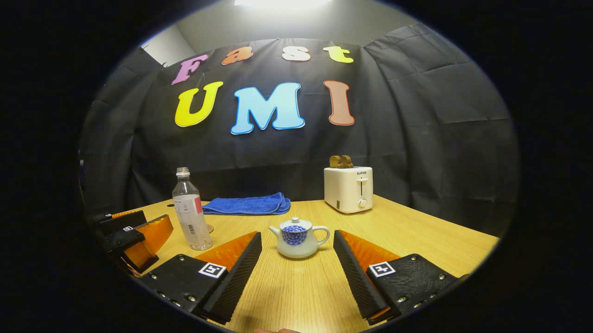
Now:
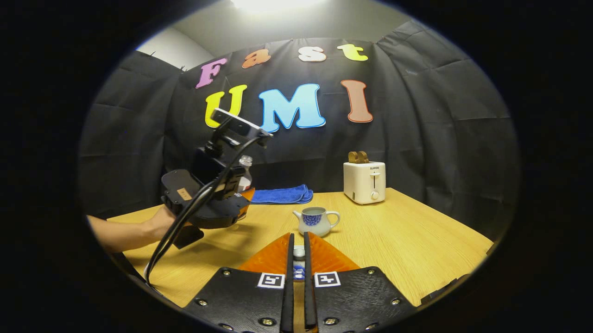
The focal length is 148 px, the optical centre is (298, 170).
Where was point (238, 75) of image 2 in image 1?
[216, 71]
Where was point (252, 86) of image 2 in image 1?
[229, 83]
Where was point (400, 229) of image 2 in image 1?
[399, 240]
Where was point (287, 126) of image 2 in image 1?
[262, 126]
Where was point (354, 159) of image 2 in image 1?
[337, 163]
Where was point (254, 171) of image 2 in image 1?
[223, 177]
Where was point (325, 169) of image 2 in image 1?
[303, 175]
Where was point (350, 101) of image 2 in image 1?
[332, 103]
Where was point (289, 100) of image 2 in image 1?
[266, 98]
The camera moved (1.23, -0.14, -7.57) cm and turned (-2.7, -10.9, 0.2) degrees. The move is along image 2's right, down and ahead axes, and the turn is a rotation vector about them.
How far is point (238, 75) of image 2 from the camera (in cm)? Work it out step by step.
Match in image 1: (216, 71)
Lens distortion: too large to triangulate
Estimated depth ≈ 75.9 cm
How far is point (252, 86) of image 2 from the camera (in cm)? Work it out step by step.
Match in image 1: (229, 83)
Lens distortion: too large to triangulate
Estimated depth ≈ 74.4 cm
